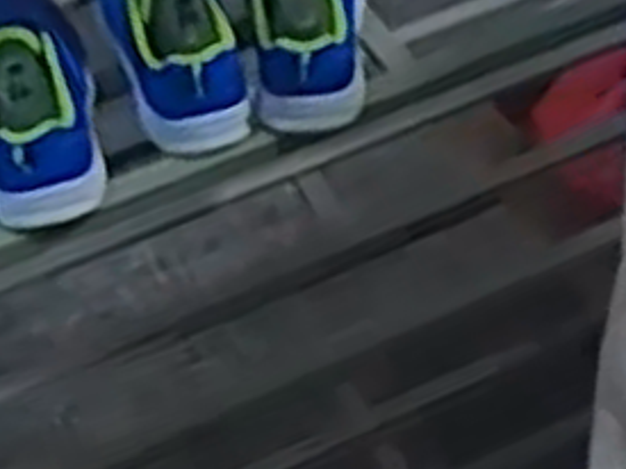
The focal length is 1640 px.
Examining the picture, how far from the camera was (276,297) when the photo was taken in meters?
1.50

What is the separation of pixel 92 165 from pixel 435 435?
55.1 cm

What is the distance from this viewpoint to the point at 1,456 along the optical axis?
4.876ft

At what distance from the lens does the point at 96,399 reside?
1486 millimetres

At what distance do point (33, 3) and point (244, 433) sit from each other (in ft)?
1.60

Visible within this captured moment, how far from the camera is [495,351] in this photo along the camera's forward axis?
1383mm

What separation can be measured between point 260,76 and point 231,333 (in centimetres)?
58.9

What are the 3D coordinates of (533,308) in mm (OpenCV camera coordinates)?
(183, 61, 1361)

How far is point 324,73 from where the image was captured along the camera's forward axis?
0.95 metres

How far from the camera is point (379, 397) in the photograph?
4.605 feet

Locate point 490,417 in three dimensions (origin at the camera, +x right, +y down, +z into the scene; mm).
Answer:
(148, 152, 1372)

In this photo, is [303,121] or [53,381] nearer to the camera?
[303,121]

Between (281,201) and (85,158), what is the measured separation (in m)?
0.80

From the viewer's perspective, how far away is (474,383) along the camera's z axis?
1.39m

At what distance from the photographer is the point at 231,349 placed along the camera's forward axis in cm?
150.3

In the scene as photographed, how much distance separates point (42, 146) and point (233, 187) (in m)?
0.37

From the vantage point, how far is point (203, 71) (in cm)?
93.7

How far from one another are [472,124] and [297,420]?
316 millimetres

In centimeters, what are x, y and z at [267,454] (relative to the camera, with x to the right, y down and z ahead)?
(-3.8, 18.3, 137.8)

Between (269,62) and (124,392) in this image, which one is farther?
(124,392)
